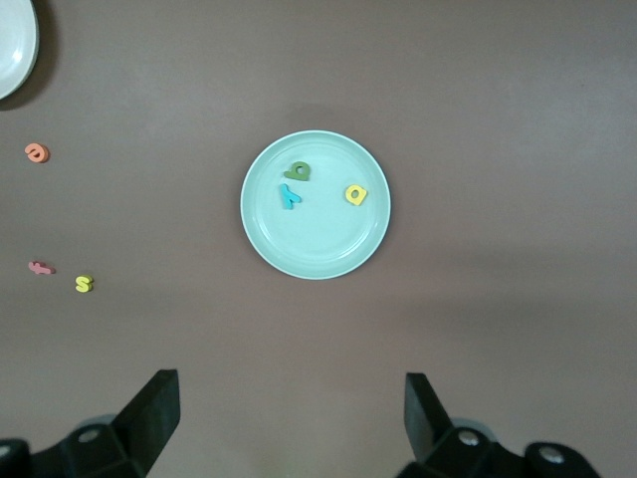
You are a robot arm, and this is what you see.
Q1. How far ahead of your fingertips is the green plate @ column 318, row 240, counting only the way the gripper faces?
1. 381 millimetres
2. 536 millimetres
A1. 1. 381 millimetres

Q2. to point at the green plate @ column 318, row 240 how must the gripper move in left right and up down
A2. Right: 12 millimetres, then up: 16 millimetres.

